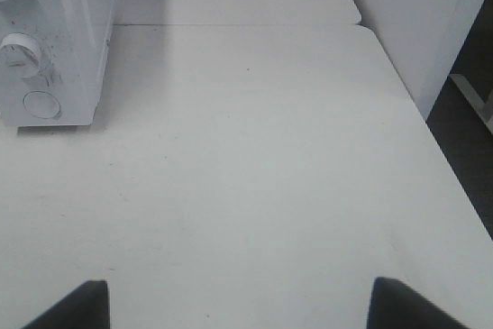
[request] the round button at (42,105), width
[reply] 3.6 cm.
